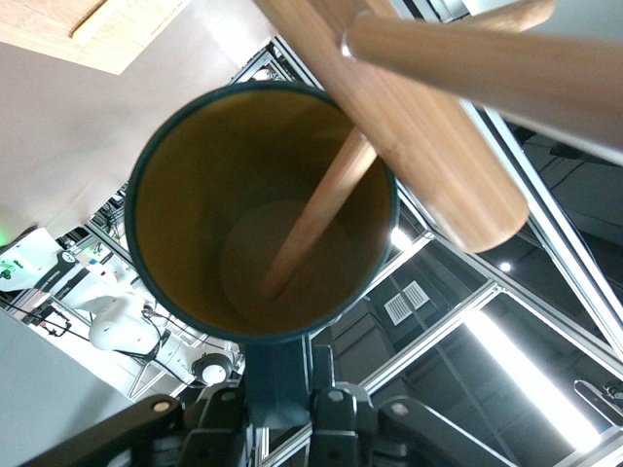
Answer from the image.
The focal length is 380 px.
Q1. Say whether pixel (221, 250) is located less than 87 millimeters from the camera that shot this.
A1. no

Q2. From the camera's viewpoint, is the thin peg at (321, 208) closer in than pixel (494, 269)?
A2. yes

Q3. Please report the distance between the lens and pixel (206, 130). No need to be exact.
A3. Its depth is about 106 millimeters.

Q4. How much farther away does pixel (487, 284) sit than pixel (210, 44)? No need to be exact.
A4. 361 millimeters farther.

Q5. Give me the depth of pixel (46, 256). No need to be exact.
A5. 1023 millimeters.

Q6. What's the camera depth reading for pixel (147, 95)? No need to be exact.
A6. It's about 870 millimeters away.

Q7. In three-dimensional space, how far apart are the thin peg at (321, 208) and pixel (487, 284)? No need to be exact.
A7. Around 1337 millimeters.

